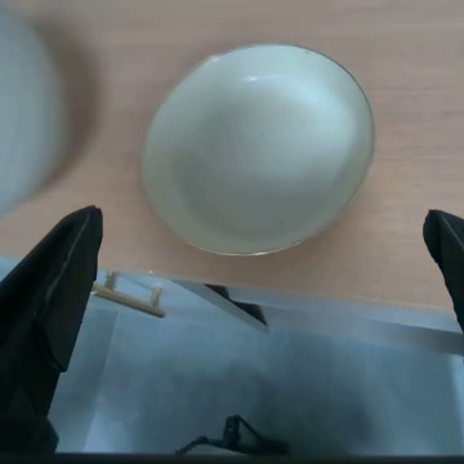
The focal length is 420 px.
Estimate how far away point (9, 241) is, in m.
0.315
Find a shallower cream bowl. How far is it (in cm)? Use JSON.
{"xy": [258, 147], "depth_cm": 27.9}
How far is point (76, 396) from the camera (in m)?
0.990
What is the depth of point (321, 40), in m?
0.309
